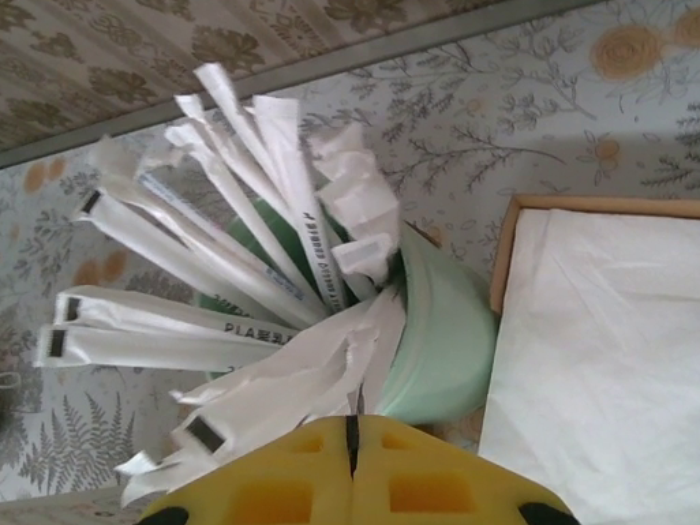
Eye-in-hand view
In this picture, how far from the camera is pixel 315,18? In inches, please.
16.7
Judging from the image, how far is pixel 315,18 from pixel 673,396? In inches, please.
14.3
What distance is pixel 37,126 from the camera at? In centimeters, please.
63.5
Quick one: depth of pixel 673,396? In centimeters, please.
24.4
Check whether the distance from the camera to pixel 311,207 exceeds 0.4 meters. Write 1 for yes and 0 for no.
0
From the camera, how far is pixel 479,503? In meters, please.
0.067
